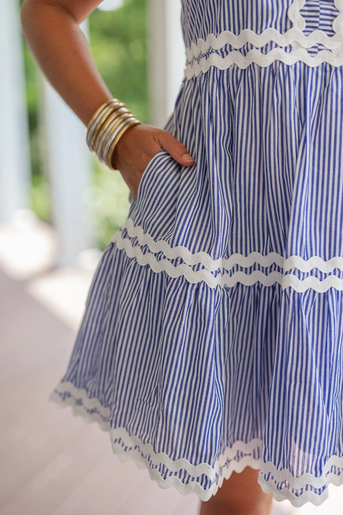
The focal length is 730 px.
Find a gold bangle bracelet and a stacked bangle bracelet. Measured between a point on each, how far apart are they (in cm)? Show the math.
Gold bangle bracelet: at (118, 139), depth ≈ 82.9 cm
Stacked bangle bracelet: at (108, 129), depth ≈ 82.8 cm
Offset in the image plane ≈ 1.6 cm
Depth offset = 82.9 − 82.8 = 0.1 cm
Total distance = √(offset in the image plane² + depth offset²) = √(1.6² + 0.1²) = 1.6 cm
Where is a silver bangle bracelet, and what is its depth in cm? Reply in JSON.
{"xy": [96, 123], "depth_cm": 83.1}
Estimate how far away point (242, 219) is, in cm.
73.0
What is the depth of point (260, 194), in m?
0.72
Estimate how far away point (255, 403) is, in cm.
78.7
